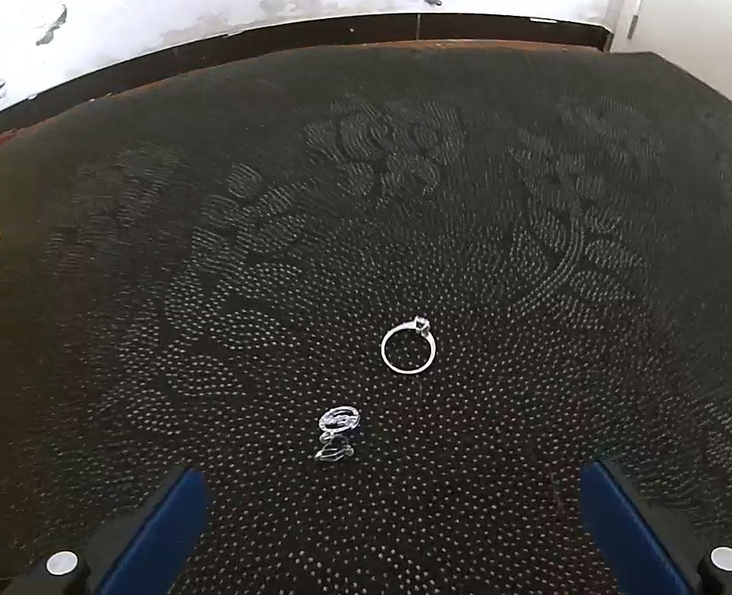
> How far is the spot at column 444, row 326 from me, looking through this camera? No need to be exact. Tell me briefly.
7 inches, roughly.
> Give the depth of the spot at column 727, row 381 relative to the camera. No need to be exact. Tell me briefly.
6 inches.
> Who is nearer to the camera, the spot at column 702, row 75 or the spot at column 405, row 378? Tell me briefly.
The spot at column 405, row 378.
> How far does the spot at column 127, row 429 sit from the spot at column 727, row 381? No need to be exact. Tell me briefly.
9 inches or so.
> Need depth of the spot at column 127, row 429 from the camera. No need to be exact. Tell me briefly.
6 inches.
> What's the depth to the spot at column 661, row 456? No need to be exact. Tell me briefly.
About 5 inches.
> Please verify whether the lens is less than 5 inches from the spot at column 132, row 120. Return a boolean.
false
